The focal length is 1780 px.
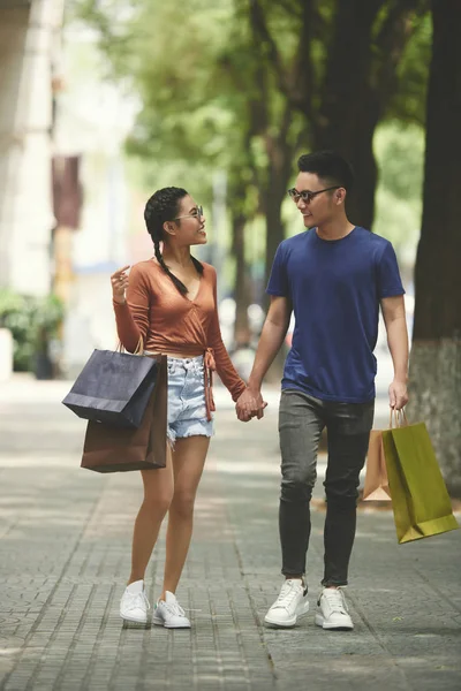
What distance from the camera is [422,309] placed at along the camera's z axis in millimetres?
13336

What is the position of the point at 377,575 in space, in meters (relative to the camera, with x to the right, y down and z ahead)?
(0.77, 1.20, 9.32)

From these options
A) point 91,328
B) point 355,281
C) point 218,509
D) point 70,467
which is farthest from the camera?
point 91,328

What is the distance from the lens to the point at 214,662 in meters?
6.66

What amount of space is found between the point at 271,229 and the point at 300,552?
25854 millimetres

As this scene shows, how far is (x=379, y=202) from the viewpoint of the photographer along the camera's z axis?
196 feet

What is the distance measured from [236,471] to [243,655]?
30.7 ft

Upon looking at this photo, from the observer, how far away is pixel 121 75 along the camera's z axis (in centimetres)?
3731

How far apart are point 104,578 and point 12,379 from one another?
88.8ft

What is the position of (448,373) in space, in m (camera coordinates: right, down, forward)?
(1.59, 0.21, 13.02)

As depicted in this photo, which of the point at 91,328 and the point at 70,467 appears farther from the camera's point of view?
the point at 91,328

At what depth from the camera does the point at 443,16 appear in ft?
44.2

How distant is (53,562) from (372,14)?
8743 mm

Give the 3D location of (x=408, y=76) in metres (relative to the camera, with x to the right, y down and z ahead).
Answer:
(2.81, -4.25, 28.17)

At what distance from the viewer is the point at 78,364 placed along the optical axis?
42.7 m

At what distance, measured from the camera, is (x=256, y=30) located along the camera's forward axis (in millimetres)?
20781

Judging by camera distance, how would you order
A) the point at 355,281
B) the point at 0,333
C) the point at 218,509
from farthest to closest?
the point at 0,333 → the point at 218,509 → the point at 355,281

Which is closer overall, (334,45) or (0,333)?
(334,45)

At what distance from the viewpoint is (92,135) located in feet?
232

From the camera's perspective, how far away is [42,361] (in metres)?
35.5

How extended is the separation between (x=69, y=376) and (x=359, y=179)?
69.5ft

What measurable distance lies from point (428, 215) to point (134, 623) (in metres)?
6.56

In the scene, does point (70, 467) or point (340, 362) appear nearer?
point (340, 362)
